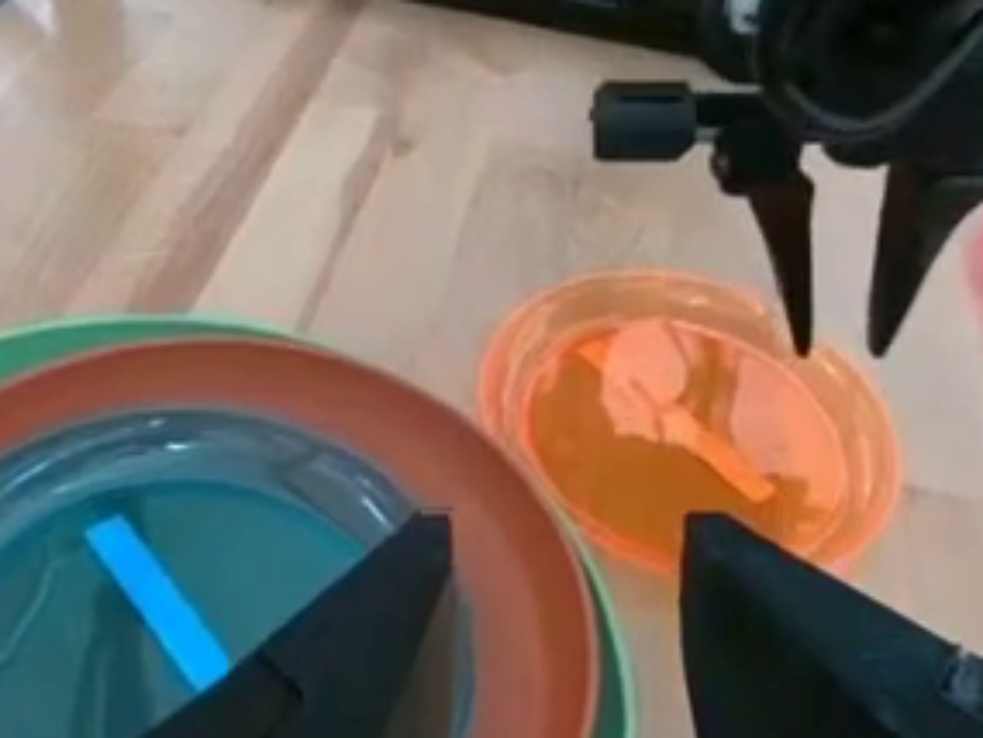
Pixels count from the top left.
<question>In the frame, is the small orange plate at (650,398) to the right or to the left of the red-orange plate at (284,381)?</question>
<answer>right</answer>
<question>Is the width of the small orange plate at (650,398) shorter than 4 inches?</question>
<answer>No.</answer>
